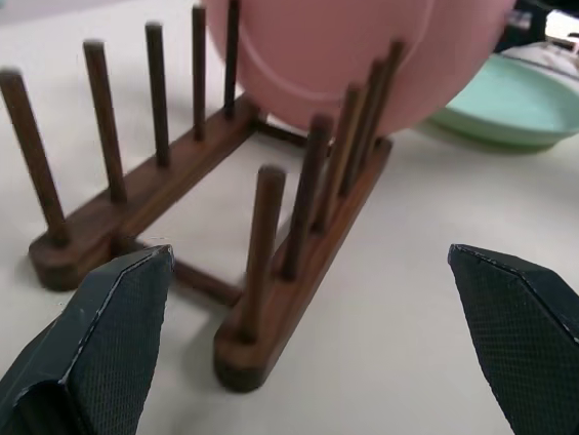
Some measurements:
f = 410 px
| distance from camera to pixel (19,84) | 13 cm. |
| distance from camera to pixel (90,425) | 6 cm. |
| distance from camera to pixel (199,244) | 21 cm. |
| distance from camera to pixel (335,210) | 22 cm. |
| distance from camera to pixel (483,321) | 9 cm. |
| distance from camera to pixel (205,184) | 25 cm. |
